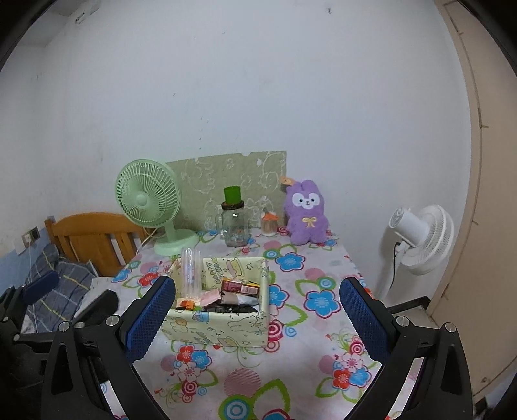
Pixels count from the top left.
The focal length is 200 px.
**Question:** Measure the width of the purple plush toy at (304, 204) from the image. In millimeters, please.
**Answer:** 122 millimeters.

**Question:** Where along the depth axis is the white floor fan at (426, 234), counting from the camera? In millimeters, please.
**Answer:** 543 millimeters.

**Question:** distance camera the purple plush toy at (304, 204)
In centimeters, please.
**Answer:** 62.5 centimeters.

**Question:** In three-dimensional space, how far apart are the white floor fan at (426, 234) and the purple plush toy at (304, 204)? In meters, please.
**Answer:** 0.499 meters.

